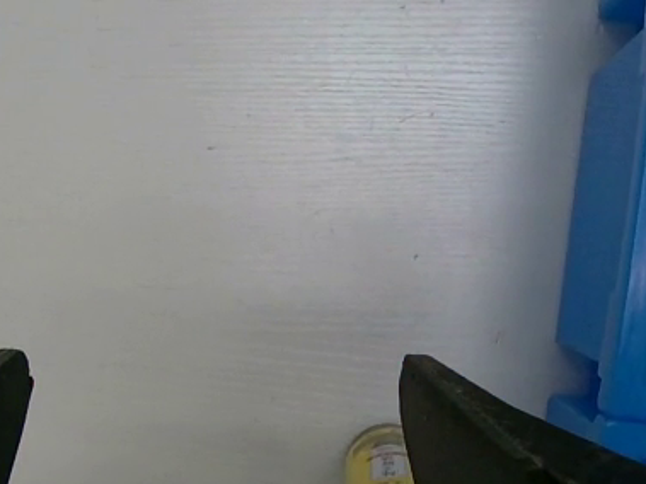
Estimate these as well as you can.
**Between pixel (x=375, y=109) and pixel (x=597, y=120), what's the distance?
[a] 18.9 centimetres
[b] 9.9 centimetres**
[b]

**Between pixel (x=433, y=343) and pixel (x=196, y=97), what's the distance?
[a] 17.3 centimetres
[b] 37.0 centimetres**
[a]

**Between pixel (x=379, y=338) and pixel (x=384, y=334), what's the distance?**
0.3 centimetres

**So how far away from us is pixel (x=379, y=338) in this picture?
[a] 34.0 centimetres
[b] 23.3 centimetres
[c] 49.5 centimetres
[d] 16.0 centimetres**
[a]

